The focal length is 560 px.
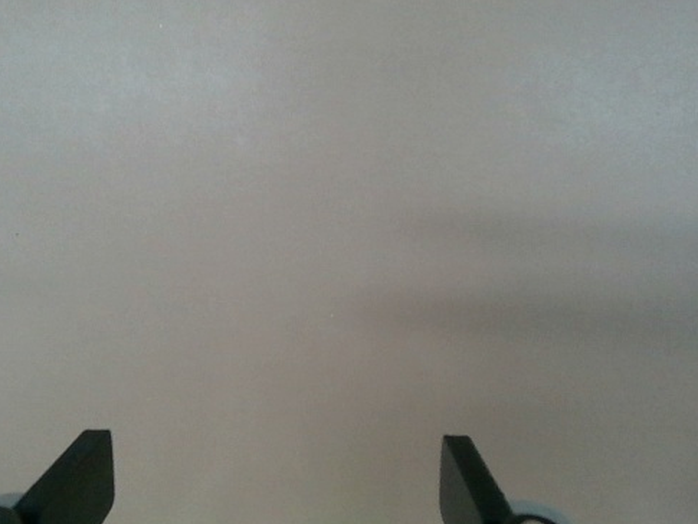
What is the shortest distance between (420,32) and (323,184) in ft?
0.59

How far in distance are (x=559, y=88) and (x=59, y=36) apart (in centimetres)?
50.7

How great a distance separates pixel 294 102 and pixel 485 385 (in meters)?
0.38

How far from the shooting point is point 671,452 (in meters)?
0.67

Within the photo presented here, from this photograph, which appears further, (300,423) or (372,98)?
(300,423)

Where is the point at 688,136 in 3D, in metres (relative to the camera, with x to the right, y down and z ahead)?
(0.347, -0.129, 0.590)

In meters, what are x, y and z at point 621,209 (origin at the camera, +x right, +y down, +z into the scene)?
(0.286, -0.056, 0.604)

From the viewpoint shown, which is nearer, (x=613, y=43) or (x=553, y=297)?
(x=613, y=43)

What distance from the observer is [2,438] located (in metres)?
0.63

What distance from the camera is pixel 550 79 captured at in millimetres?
571

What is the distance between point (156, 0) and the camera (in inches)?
21.10

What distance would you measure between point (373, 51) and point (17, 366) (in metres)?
0.53

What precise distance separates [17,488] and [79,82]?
48.6cm

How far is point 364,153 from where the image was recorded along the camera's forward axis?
1.899ft

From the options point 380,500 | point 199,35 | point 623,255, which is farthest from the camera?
point 380,500

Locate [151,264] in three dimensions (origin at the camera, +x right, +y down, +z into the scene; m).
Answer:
(-0.215, 0.002, 0.594)

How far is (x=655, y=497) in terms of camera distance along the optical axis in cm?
68.4

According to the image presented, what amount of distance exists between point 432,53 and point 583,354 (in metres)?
0.37

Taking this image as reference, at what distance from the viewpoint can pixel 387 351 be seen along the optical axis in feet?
2.06

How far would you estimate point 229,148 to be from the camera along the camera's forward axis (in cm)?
57.1

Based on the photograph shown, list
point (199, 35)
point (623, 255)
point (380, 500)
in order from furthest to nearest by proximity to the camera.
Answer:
point (380, 500) → point (623, 255) → point (199, 35)

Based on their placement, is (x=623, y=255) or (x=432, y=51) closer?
(x=432, y=51)

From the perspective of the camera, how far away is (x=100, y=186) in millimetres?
573
